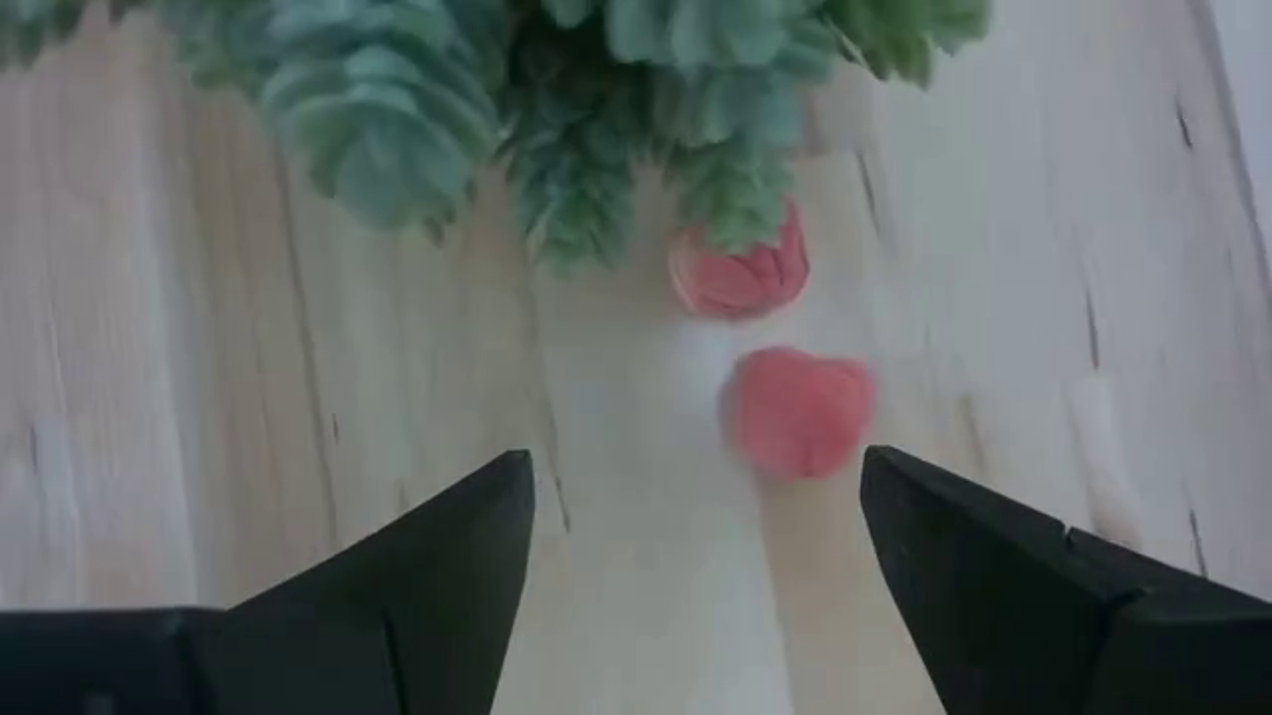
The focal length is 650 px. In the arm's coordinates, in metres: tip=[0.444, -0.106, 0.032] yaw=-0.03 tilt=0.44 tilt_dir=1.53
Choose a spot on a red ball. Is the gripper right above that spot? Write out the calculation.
Red ball: at (801, 400)
Spot straight below the gripper: (682, 453)
Gap right in the picture ≈ 0.028 m
Gap up in the picture ≈ 0.012 m
Picture right, in the arm's axes = (cos(yaw), sin(yaw)) = (cos(-0.03), sin(-0.03)) = (1.000, -0.030)
Picture up, in the arm's axes = (-sin(yaw), cos(yaw)) = (0.030, 1.000)
Move = gap right * picture right + gap up * picture up = 0.028 * (1.000, -0.030) + 0.012 * (0.030, 1.000) = (0.028, 0.011) m
New position = tip + move = (0.444, -0.106) + (0.028, 0.011) = (0.472, -0.095) m
Length of the move = sqrt(0.028^2 + 0.011^2) = 0.030 m
Lined up (within 0.02 m)? 0.030 >= 0.02, so no
